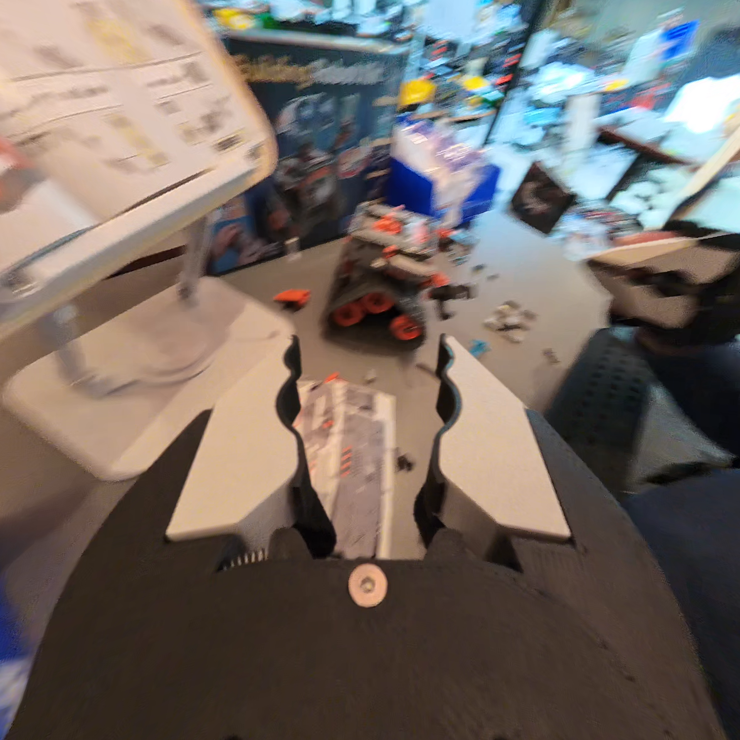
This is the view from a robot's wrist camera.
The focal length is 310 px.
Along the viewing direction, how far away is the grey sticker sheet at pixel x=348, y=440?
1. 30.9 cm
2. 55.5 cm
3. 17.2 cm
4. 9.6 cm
1
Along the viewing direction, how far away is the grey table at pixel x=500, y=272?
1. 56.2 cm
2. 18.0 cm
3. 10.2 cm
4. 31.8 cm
1
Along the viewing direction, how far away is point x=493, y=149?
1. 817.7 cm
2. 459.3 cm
2
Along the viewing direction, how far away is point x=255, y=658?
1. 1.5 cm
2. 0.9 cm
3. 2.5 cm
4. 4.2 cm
4
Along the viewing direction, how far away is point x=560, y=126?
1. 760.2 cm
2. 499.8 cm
2
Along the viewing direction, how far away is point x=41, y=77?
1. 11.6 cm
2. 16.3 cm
2
